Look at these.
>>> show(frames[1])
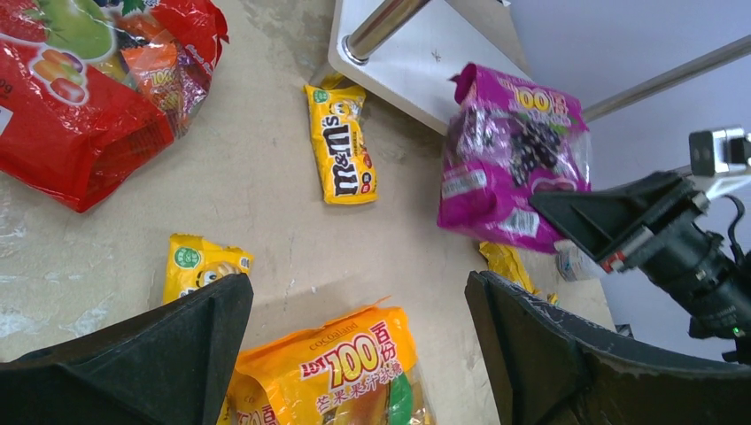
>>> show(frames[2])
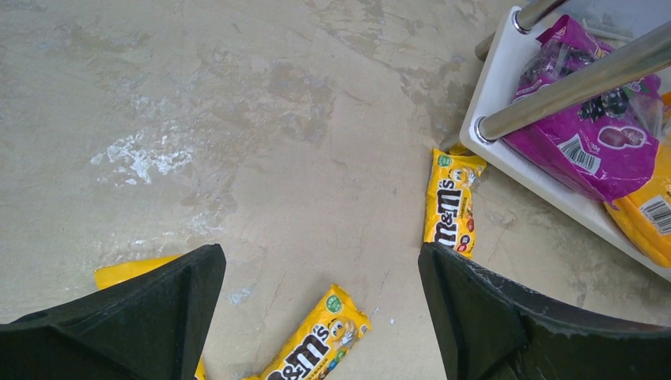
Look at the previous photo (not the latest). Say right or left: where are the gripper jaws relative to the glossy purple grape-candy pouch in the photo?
Left.
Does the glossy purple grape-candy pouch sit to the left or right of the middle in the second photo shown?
Right.
